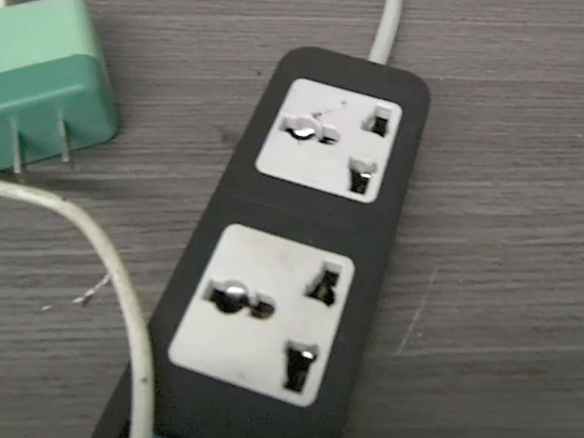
- Does pixel (286,66) lie farther from the camera than the black plastic power strip at (295,234)?
- yes
- camera to pixel (171,412) distance pls
- Roughly 13.6 cm.
- dist pixel (340,310) to the black plastic power strip at (295,234)?
- Roughly 2.3 cm.
- Estimate the true distance between pixel (3,255) and pixel (333,174).
- They're about 9.9 cm apart.
- Which is farther out, pixel (3,255) or pixel (333,174)?
- Pixel (3,255) is further away.
- Which sits in front relative to the camera, pixel (340,310) or pixel (536,31)?
- It's pixel (340,310).
